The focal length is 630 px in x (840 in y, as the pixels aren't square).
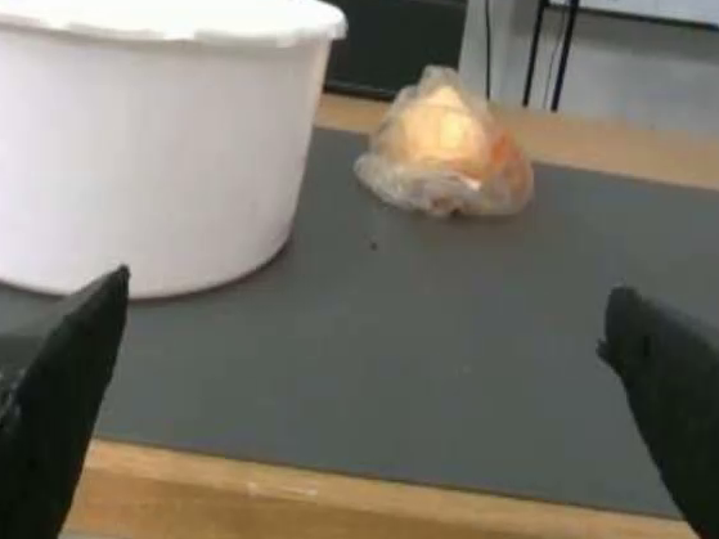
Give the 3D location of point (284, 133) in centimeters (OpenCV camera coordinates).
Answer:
(-3.4, -4.6, 28.5)

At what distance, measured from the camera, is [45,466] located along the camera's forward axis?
0.09m

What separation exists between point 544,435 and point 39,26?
0.21 metres

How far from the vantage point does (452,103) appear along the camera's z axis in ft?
1.39

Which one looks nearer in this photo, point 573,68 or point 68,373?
point 68,373

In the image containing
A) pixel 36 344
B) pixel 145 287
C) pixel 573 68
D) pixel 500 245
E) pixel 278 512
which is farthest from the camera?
pixel 573 68

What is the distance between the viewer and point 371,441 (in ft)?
0.74

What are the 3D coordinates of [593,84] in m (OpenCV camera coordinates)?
(1.103, -0.657, 3.079)

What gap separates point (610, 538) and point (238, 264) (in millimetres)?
178

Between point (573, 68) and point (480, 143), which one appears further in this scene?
point (573, 68)

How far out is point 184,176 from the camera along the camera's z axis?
25.2 centimetres

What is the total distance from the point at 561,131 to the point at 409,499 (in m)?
0.58

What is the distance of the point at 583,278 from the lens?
37.6cm

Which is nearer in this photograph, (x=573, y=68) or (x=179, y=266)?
(x=179, y=266)

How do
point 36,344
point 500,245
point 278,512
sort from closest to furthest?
point 36,344 → point 278,512 → point 500,245

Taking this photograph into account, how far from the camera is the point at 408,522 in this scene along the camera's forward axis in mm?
206

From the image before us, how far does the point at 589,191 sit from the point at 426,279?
0.807 ft

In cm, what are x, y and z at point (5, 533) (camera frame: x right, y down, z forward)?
(-4.8, 2.7, 8.0)

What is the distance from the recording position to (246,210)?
0.926 ft

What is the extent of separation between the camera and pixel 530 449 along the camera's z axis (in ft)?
0.78

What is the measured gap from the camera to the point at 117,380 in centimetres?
22.8

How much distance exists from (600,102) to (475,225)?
9.620 feet

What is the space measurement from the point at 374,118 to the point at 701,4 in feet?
8.96
